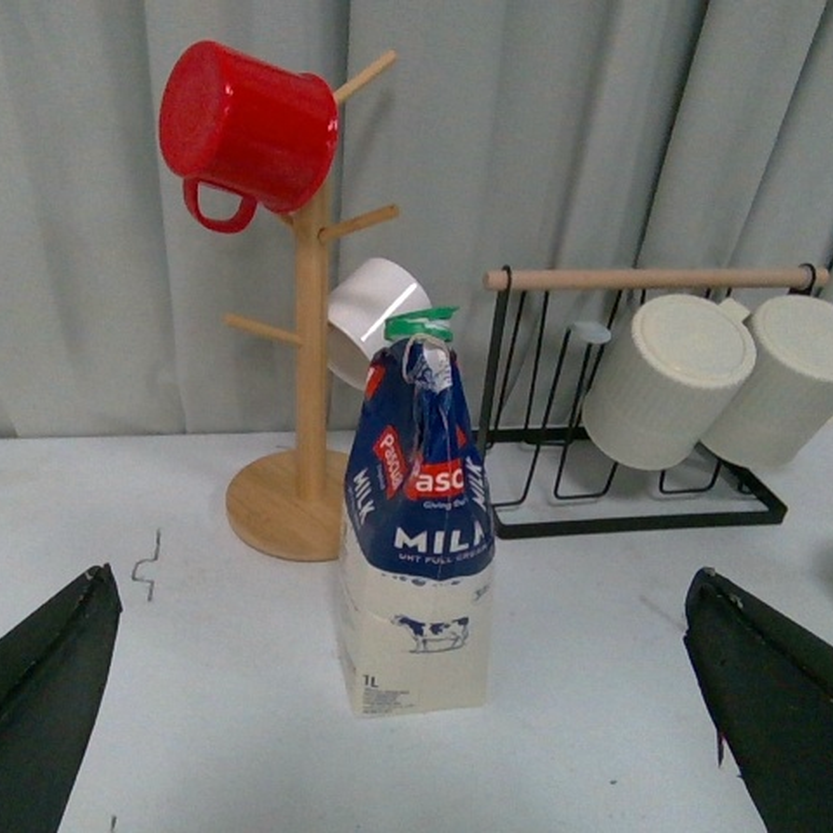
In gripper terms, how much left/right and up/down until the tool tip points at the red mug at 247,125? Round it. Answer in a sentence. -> The lateral and vertical move bringing the gripper in line with the red mug at 247,125 is 2 inches to the left and 1 inch up.
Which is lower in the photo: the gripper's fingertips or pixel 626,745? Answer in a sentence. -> In the photo, pixel 626,745 appears lower than the gripper's fingertips.
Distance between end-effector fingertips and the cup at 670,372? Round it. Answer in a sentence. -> The gap between the jaw tips and the cup at 670,372 is about 14 inches.
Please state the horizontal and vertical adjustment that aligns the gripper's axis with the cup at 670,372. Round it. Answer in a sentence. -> The sideways and vertical offset from the gripper's axis to the cup at 670,372 is 8 inches to the right and 4 inches down.
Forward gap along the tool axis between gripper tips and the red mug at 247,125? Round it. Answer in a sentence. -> To be level with the red mug at 247,125, the gripper must still advance 11 inches.
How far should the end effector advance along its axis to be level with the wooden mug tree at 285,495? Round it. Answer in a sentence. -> Only counting the approach direction, the wooden mug tree at 285,495 is forward of the fingertip plane by 14 inches.
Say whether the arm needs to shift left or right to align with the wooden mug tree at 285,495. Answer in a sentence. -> The side of the gripper that the wooden mug tree at 285,495 is on is the left.
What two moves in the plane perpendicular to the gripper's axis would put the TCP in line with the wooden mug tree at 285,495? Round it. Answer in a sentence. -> The alignment correction needed for the wooden mug tree at 285,495 in gripper coordinates is 2 inches to the left and 9 inches down.
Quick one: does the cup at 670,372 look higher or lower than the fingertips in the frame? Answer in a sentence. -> In the frame, the cup at 670,372 appears higher than the fingertips.
